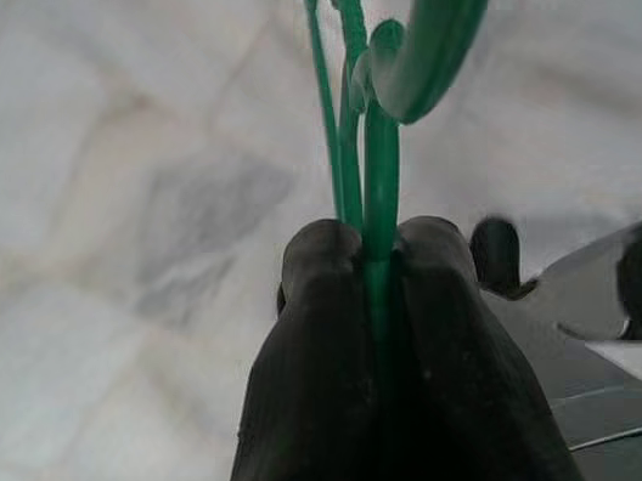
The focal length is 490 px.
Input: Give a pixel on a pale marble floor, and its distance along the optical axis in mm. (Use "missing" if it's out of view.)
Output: (102, 174), 610 mm
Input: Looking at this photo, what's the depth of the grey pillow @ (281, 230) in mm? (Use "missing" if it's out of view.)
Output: missing
